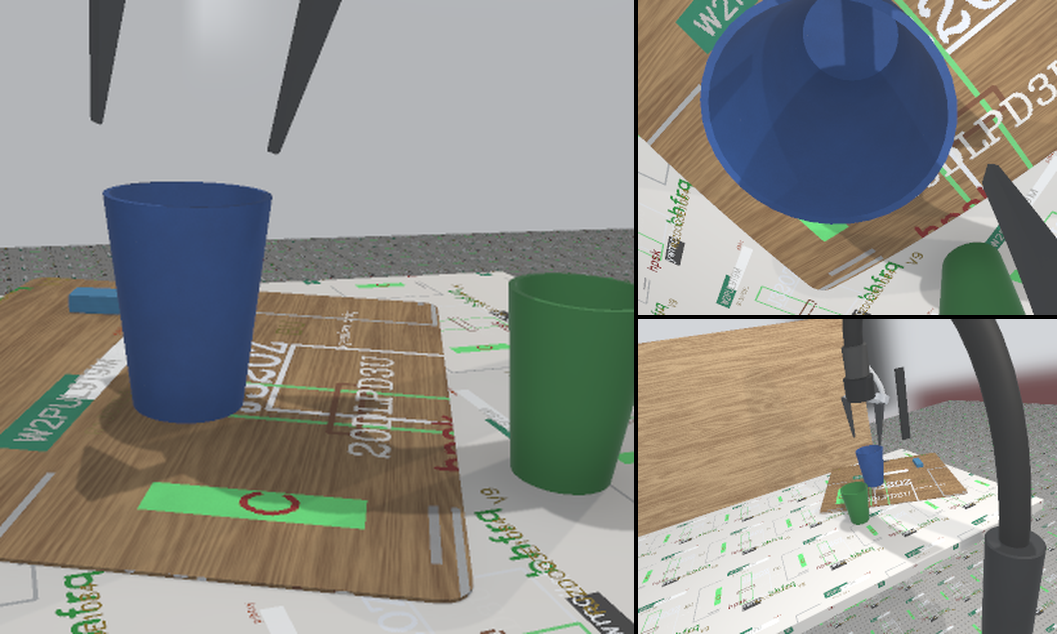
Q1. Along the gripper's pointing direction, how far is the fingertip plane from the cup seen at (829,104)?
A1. 10.3 cm

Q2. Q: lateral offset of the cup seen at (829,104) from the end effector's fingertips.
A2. 1.1 cm to the right

